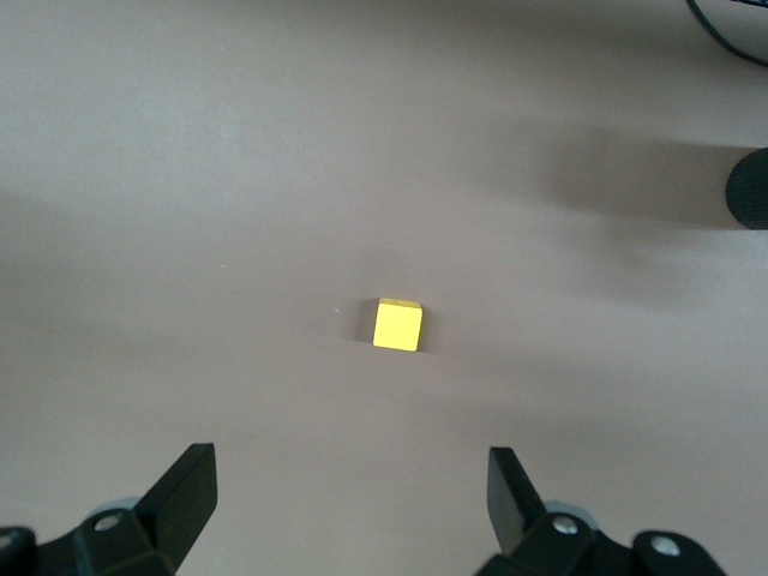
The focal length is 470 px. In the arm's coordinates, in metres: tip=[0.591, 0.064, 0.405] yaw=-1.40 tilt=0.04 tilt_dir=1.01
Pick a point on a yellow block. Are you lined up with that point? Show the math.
Yellow block: at (399, 318)
Where the gripper would land: (383, 313)
Offset right in the image ≈ 0.018 m
Offset up in the image ≈ -0.006 m
Image right, in the arm's axes = (cos(yaw), sin(yaw)) = (cos(-1.40), sin(-1.40)) = (0.170, -0.985)
Image up, in the arm's axes = (-sin(yaw), cos(yaw)) = (0.985, 0.170)
Move = offset right × image right + offset up × image up = 0.018 × (0.170, -0.985) + (-0.006) × (0.985, 0.170) = (-0.003, -0.019) m
Goal = tip + move = (0.591, 0.064) + (-0.003, -0.019) = (0.588, 0.045) m
Length of the move = √((-0.003)² + (-0.019)²) = 0.019 m
Lined up (within 0.02 m)? 0.019 < 0.02, so yes
